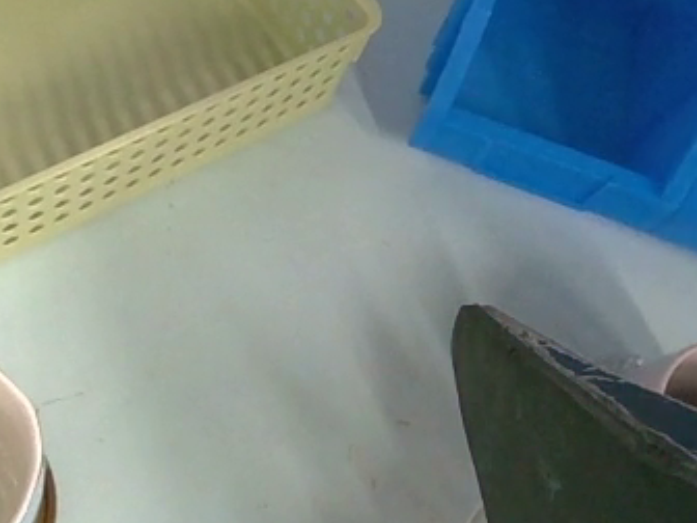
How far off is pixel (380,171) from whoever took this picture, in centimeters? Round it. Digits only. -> 56
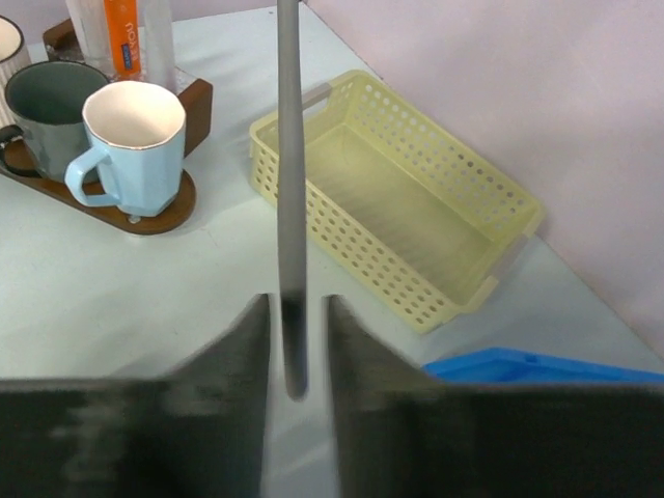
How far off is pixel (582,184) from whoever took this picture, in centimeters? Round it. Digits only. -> 58
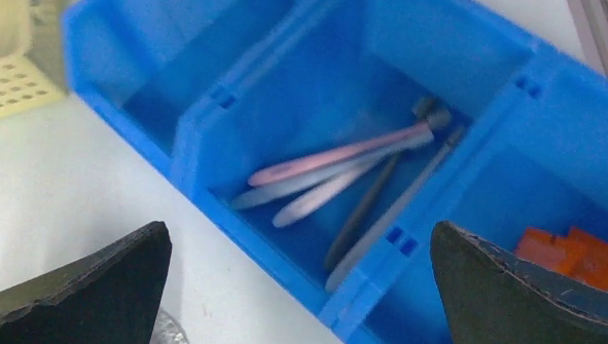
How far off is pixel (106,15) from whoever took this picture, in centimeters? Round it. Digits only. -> 36
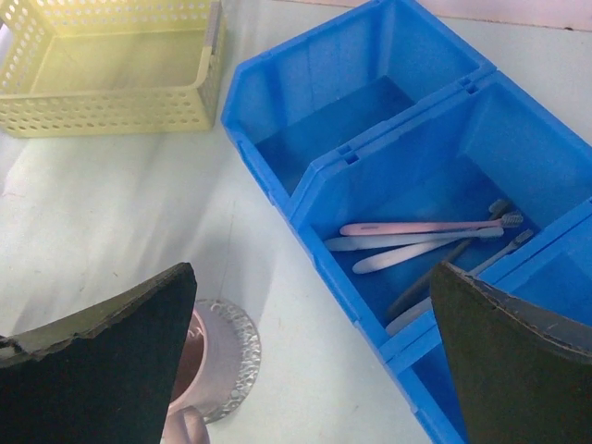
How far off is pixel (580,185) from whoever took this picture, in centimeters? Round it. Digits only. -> 33
